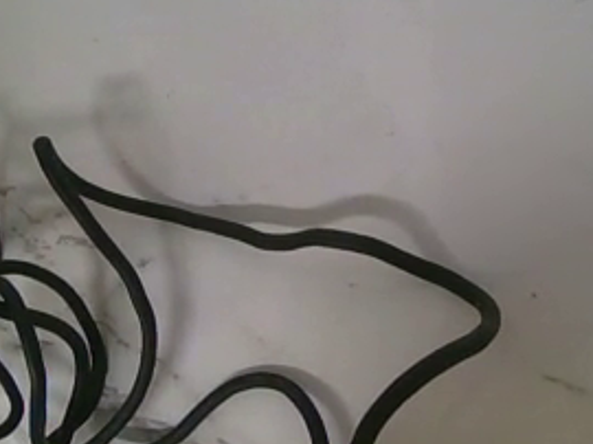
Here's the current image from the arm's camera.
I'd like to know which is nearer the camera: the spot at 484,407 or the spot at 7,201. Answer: the spot at 484,407
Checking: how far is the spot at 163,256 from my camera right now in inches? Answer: 4.2 in
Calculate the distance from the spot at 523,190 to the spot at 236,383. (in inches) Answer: 1.6 in
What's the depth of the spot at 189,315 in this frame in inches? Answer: 4.2 in
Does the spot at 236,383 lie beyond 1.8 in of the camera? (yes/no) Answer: yes
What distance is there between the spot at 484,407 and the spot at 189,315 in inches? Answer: 1.5 in
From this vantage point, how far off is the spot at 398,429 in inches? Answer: 3.6 in
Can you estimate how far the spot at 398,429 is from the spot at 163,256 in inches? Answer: 1.4 in
